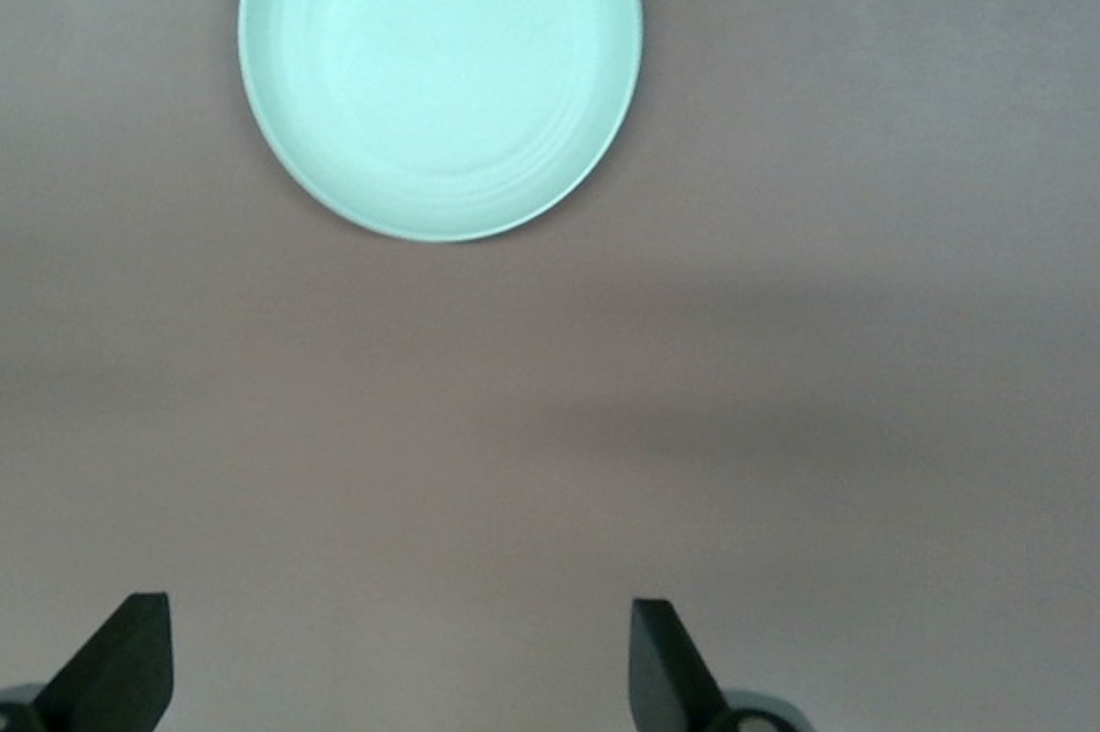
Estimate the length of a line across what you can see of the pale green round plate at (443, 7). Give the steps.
Physical span: about 22.6 cm
Edges: (239, 43), (640, 43)
Apparent span = 640 - 239 = 401 px
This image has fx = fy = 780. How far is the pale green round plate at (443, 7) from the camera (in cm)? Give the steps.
Depth = focal length * physical span / apparent span = 780 * 22.6 / 401 = 44.0 cm
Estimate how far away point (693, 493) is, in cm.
53.7
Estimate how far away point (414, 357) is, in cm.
51.4
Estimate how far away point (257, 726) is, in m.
0.60
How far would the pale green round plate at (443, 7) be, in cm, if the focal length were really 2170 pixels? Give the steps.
Depth = focal length * physical span / apparent span = 2170 * 22.6 / 401 = 122.3 cm
